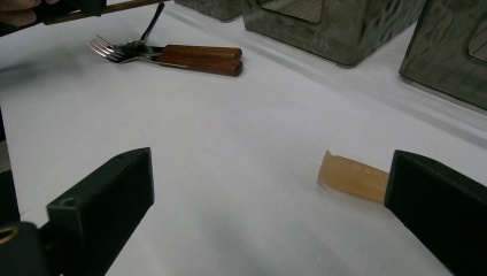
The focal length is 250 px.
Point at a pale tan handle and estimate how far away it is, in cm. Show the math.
Position in the image: (352, 175)
Endpoints: (349, 194), (359, 162)
Size in pixels = sqrt((359 - 349)**2 + (194 - 162)**2) = 34 px
Actual size ~ 1.9 cm
Distance = focal length * actual size / size in pixels = 250 * 1.9 / 34 = 14.0 cm
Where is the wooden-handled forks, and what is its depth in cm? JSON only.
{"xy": [190, 55], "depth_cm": 26.0}
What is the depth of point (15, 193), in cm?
19.2
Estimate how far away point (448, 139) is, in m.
0.156
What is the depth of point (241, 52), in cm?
24.6
